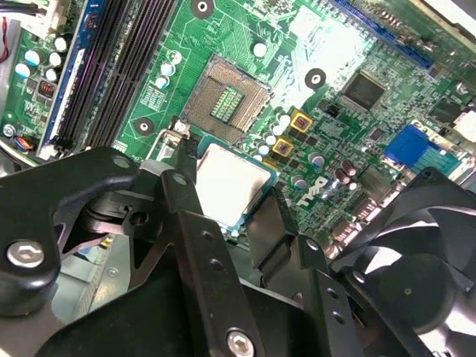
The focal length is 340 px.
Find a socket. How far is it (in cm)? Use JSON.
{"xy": [226, 96], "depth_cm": 19.9}
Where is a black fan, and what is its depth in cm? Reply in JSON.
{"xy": [408, 283], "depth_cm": 15.1}
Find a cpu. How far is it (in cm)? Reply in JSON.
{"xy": [228, 181], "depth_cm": 14.9}
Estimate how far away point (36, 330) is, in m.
0.062
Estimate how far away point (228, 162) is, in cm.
14.4
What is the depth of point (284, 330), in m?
0.081
